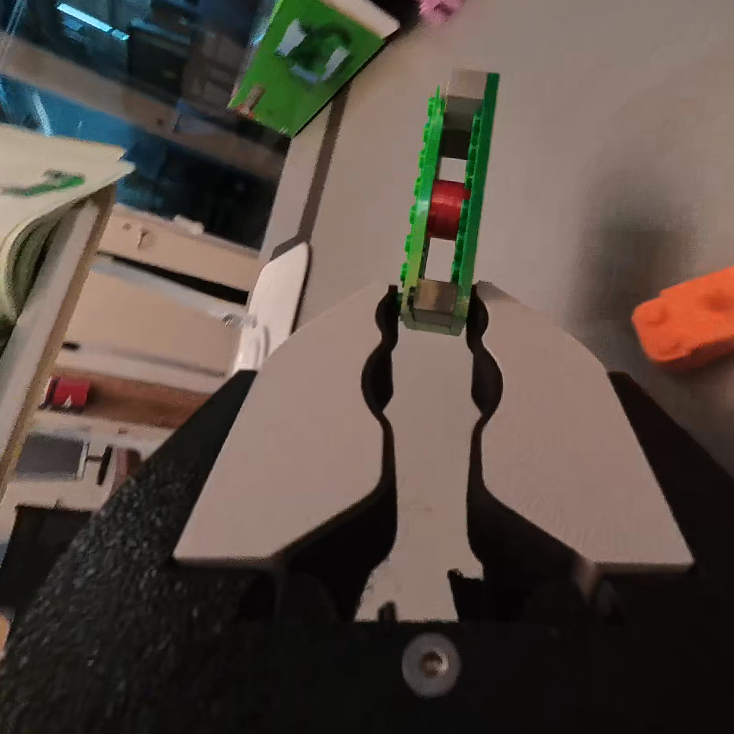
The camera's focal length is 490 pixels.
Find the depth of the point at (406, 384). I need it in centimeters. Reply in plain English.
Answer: Seen from the camera, the point at (406, 384) lies at a depth of 22.3 centimeters.
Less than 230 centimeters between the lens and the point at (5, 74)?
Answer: Nope
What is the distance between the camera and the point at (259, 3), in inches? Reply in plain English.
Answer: In this image, the depth of the point at (259, 3) is roughly 133.9 inches.
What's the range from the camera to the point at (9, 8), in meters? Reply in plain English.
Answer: The z-distance from the camera to the point at (9, 8) is 4.234 meters.
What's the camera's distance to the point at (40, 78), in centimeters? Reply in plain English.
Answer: The point at (40, 78) lies at roughly 323.7 centimeters from the camera.
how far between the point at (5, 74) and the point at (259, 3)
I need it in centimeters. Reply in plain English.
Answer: The Euclidean distance from the point at (5, 74) to the point at (259, 3) measures 166.6 centimeters.
